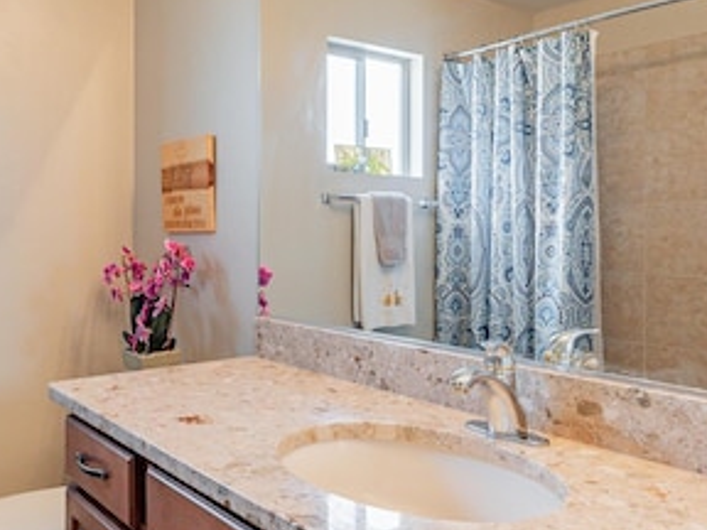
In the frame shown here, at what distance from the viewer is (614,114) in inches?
46.8

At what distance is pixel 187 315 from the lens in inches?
82.9

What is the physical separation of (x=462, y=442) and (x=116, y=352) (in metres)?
1.55

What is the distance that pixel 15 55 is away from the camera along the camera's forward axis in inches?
78.8

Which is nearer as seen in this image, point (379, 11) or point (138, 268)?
point (379, 11)

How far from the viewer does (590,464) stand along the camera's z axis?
1069 millimetres

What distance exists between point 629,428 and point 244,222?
1.10m

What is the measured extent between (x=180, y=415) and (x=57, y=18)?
1.57m

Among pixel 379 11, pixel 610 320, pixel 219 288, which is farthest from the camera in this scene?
pixel 219 288

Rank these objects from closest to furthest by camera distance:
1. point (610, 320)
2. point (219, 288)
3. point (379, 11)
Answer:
1. point (610, 320)
2. point (379, 11)
3. point (219, 288)

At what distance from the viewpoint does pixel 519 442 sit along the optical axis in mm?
1152

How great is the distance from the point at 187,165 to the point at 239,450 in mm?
1204

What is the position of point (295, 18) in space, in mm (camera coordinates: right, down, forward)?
(-160, -650, 1702)

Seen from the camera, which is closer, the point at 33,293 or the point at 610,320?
the point at 610,320

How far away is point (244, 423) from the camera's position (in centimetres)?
121

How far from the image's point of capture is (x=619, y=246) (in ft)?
3.92

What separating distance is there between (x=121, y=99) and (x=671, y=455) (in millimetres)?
1965

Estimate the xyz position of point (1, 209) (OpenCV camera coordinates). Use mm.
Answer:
(-1161, -180, 2002)

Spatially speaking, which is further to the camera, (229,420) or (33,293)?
(33,293)

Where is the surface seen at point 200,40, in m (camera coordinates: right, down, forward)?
(-0.49, -0.70, 1.98)

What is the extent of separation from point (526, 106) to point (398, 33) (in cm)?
36

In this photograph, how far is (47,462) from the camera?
2167 mm

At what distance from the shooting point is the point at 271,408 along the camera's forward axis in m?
1.32
